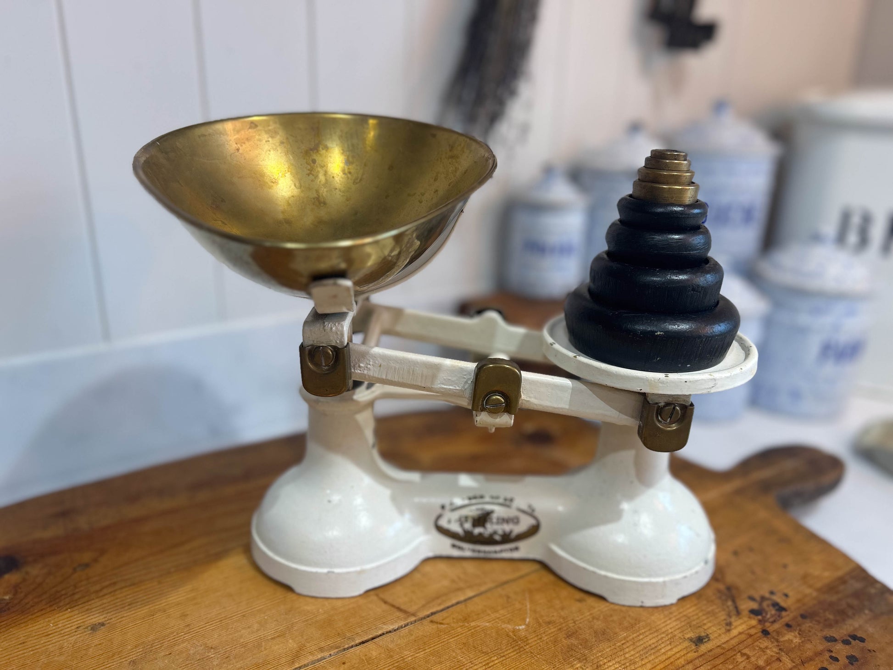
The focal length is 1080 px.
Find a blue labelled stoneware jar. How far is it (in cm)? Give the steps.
Position in the image: (811, 328)
Edges: (802, 415), (820, 242)
Size in the image = sqrt((820 - 802)^2 + (415 - 242)^2) = 174 px
True size ≈ 14.5 cm
Depth = focal length * true size / size in the image = 1080 * 14.5 / 174 = 90.0 cm
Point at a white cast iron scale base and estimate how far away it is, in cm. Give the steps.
Position in the image: (490, 513)
Edges: (254, 516), (690, 495)
Size in the image = sqrt((690 - 254)^2 + (516 - 495)^2) = 437 px
True size ≈ 25.6 cm
Depth = focal length * true size / size in the image = 1080 * 25.6 / 437 = 63.3 cm
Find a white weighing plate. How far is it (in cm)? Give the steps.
Position in the image: (650, 381)
Edges: (543, 352), (752, 375)
Size in the image = sqrt((752 - 543)^2 + (375 - 352)^2) = 210 px
True size ≈ 11.2 cm
Depth = focal length * true size / size in the image = 1080 * 11.2 / 210 = 57.6 cm
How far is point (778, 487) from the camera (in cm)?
74.9
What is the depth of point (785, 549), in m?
0.68
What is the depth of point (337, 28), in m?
0.77
